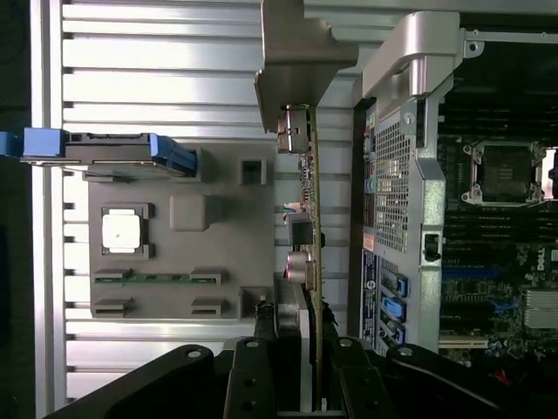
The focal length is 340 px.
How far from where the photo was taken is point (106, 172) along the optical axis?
0.335 metres

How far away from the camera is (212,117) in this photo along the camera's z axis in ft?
1.338

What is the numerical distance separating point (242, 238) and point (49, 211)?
23.7 centimetres

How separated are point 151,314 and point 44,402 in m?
0.176

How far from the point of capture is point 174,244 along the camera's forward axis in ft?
1.333

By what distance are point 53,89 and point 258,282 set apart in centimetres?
33.4

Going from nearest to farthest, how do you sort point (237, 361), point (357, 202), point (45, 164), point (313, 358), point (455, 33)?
point (237, 361) → point (313, 358) → point (455, 33) → point (45, 164) → point (357, 202)

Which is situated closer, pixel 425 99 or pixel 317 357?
pixel 317 357

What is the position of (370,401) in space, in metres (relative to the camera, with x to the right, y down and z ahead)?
(0.020, 0.042, 0.076)

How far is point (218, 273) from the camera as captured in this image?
0.387 meters

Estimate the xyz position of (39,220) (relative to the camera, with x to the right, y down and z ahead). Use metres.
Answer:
(-0.286, 0.008, 0.407)

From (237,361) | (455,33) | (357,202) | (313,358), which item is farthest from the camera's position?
(357,202)

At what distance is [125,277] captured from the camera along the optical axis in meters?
0.391

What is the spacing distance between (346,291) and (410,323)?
15.7 cm

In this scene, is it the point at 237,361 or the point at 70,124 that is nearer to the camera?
the point at 237,361

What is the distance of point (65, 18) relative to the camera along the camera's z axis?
0.404 meters

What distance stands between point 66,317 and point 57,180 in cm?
16.7

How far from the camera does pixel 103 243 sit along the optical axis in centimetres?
39.1

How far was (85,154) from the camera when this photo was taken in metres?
0.253

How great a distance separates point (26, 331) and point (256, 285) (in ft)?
4.310

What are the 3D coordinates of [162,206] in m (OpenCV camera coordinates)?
(-0.136, -0.008, 0.403)

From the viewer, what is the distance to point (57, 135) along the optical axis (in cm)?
24.8

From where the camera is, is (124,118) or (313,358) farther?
(124,118)
